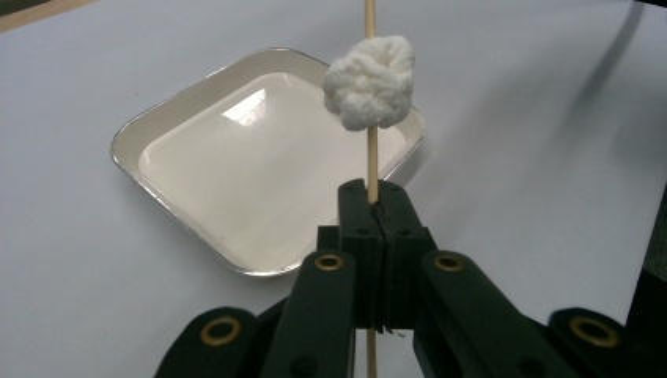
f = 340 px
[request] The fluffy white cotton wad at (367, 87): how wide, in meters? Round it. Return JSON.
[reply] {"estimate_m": 0.02}
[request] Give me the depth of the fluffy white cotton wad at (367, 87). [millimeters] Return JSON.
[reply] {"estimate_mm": 90}
